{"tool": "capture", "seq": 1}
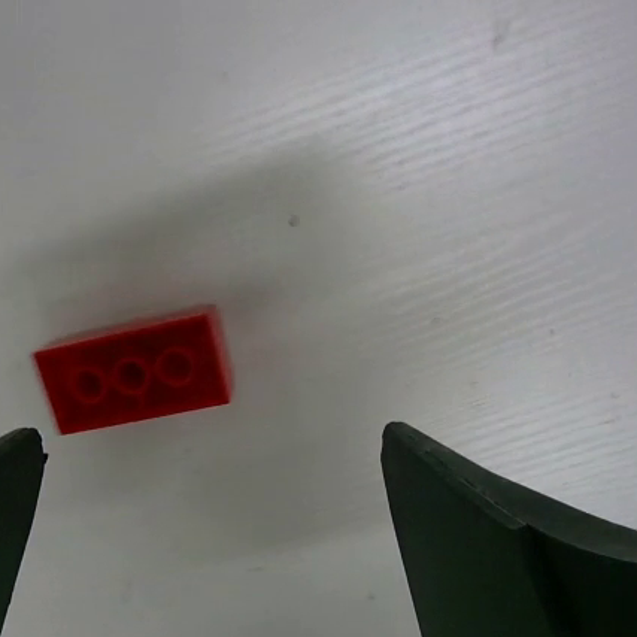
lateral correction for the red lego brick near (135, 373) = 2.9 cm left
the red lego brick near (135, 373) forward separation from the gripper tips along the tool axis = 5.1 cm
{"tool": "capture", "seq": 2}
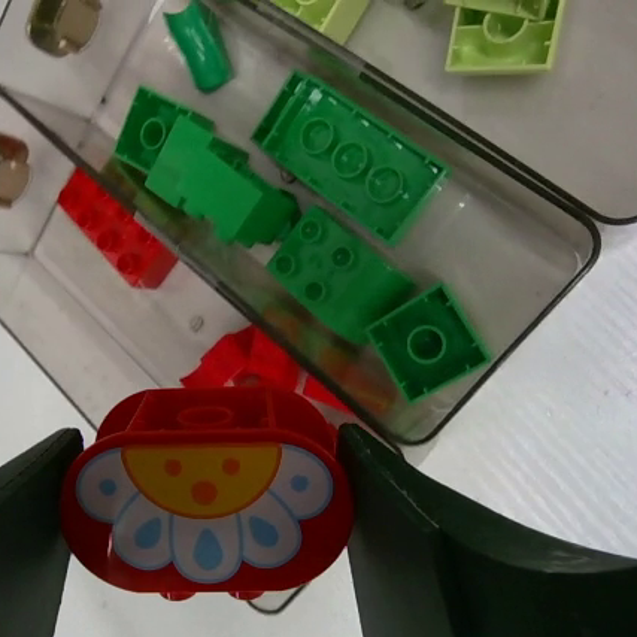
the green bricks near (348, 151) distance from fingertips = 12.4 cm
